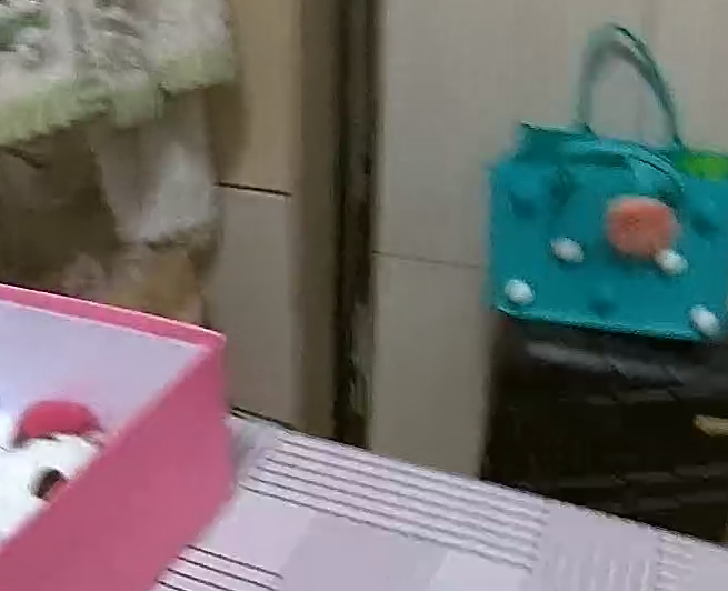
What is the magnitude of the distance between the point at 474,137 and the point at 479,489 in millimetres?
691

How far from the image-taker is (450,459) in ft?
4.340

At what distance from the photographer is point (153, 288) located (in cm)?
124.1

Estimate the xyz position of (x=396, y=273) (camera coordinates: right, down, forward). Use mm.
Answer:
(47, -32, 1216)

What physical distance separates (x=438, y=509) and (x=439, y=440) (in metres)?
0.837

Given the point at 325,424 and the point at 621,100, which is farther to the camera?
the point at 325,424

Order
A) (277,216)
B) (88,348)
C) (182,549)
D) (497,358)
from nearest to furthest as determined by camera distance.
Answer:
(182,549)
(88,348)
(497,358)
(277,216)

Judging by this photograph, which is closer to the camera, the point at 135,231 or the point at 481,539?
the point at 481,539

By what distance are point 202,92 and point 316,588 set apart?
41.18 inches

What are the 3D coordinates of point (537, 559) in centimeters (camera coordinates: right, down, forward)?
(10.1, 14.6, 44.9)

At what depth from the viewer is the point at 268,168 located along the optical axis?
1.340 m

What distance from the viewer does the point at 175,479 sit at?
414mm

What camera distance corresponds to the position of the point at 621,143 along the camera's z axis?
0.952 m

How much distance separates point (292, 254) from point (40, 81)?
55.9 centimetres

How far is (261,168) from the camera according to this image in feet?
4.406

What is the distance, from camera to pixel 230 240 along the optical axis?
141.3cm

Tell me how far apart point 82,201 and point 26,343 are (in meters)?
1.005

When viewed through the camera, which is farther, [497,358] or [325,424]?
[325,424]

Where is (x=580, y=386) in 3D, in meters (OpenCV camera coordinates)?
(0.256, 0.100, 0.953)

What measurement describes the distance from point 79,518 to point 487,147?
87.6 centimetres

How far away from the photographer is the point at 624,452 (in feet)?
3.167

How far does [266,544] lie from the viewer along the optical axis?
1.470 feet

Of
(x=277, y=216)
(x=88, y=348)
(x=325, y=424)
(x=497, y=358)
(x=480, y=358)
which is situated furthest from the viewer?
(x=325, y=424)
